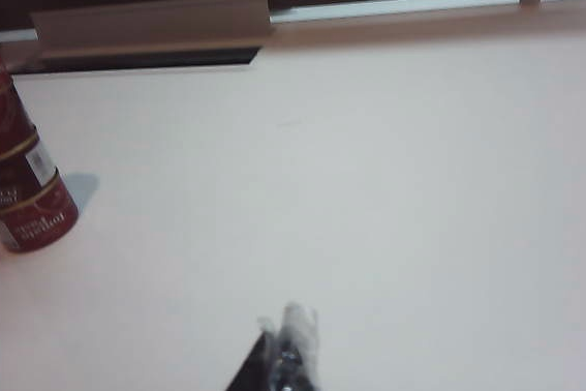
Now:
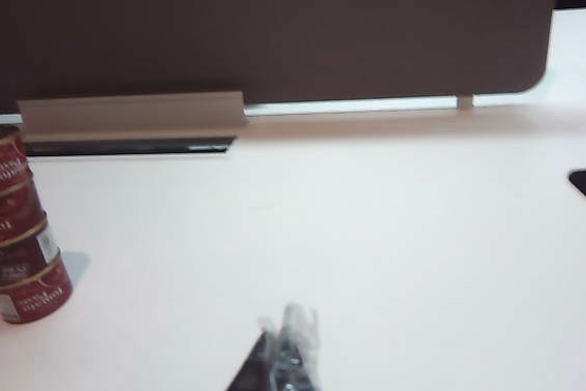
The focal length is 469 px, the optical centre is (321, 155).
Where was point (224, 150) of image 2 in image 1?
[248, 61]
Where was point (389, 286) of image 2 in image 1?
[439, 212]
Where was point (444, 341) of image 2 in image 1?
[511, 281]
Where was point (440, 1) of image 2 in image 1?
out of view
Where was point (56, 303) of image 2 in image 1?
[58, 231]
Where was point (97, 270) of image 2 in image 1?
[106, 193]
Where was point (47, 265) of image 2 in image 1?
[41, 187]
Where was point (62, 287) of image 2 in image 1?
[63, 212]
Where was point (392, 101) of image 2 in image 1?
[441, 0]
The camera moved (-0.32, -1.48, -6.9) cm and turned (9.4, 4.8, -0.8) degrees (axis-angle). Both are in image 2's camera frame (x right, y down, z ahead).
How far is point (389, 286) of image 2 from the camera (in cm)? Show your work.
In image 1: (439, 212)
Lens distortion: small
Corrected for the turn = (439, 212) rotated by (-9.4, -4.8, 0.8) degrees = (400, 292)
Shift in x = 400 - 389 = 11 px
Pixels from centre = 400 - 321 = 79 px
Depth = (focal length * move right - pixels from centre * move ahead) / shift = (469 * (-0.32) - 79 * (-6.9)) / 11 = (-150.08 - (-545.1)) / 11 = 395.02 / 11 = 35.9 cm
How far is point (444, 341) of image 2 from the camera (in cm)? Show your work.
In image 1: (511, 281)
Lens distortion: small
Corrected for the turn = (511, 281) rotated by (-9.4, -4.8, 0.8) degrees = (474, 365)
Shift in x = 474 - 444 = 30 px
Pixels from centre = 474 - 321 = 153 px
Depth = (focal length * move right - pixels from centre * move ahead) / shift = (469 * (-0.32) - 153 * (-6.9)) / 30 = (-150.08 - (-1055.7)) / 30 = 905.62 / 30 = 30.2 cm
